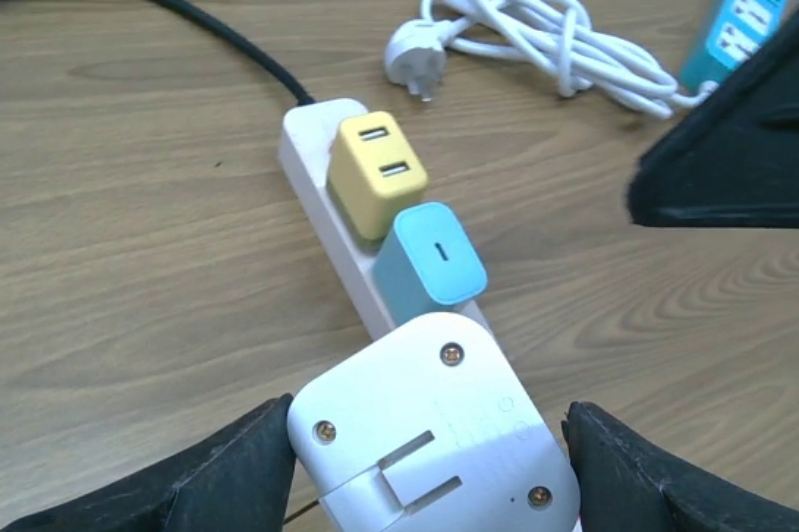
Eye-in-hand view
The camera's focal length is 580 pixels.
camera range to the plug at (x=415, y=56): 32.1cm
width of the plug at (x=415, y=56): 3.4cm
